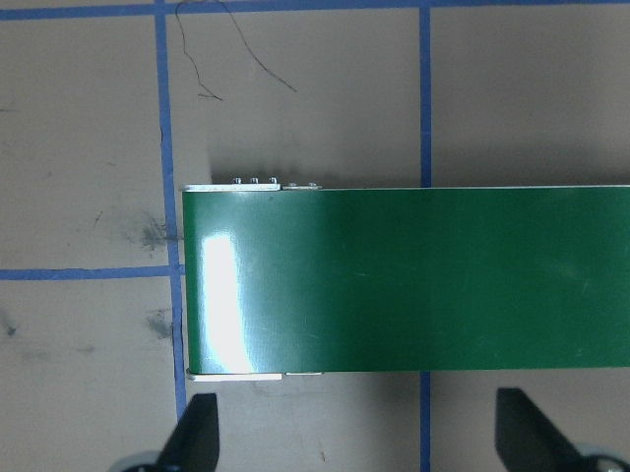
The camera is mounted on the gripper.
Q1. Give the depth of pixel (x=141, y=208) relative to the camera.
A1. ~43.2 cm

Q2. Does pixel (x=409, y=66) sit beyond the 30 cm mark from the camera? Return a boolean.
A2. true

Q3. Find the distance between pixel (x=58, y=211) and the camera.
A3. ~43.1 cm

